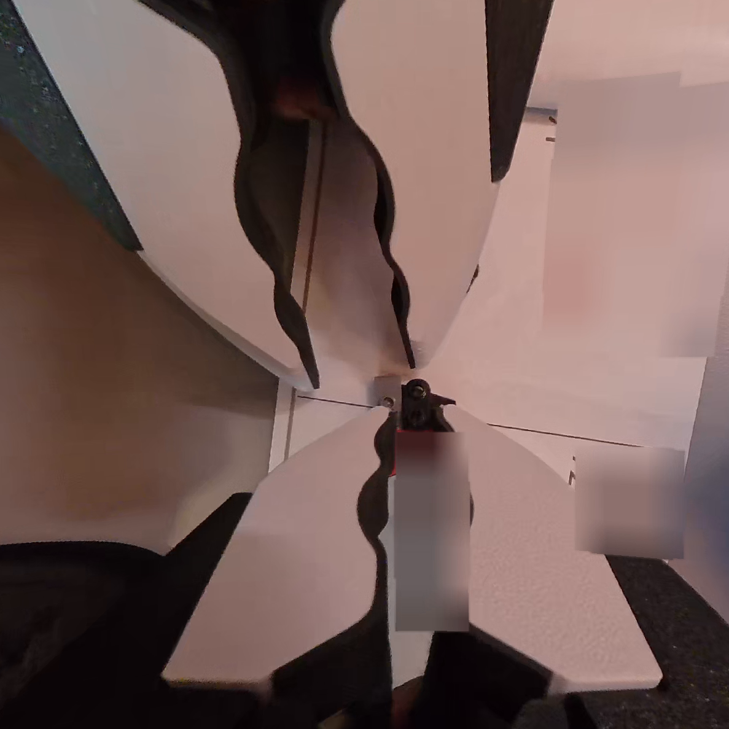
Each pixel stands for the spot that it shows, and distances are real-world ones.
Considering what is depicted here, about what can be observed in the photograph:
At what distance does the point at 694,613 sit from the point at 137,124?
4.67 inches

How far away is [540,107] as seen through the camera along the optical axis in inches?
5.98

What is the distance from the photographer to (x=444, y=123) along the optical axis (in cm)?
10.0

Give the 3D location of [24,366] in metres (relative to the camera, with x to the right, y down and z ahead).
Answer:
(-0.114, 0.004, 0.187)

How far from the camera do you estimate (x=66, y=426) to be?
7.14 inches

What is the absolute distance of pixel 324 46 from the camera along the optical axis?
0.09 meters

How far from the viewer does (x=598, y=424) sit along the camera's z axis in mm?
140

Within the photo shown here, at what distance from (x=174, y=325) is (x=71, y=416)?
0.05 m

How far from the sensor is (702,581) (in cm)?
12.8

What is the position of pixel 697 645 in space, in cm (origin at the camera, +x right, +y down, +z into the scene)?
(4.5, 3.8, 5.6)

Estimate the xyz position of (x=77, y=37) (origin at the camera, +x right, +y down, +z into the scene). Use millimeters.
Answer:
(-42, -47, 90)

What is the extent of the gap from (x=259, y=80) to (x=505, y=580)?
126 mm

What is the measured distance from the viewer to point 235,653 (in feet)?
0.21

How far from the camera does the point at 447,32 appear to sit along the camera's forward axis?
9.2 centimetres

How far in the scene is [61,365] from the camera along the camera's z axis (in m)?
0.18
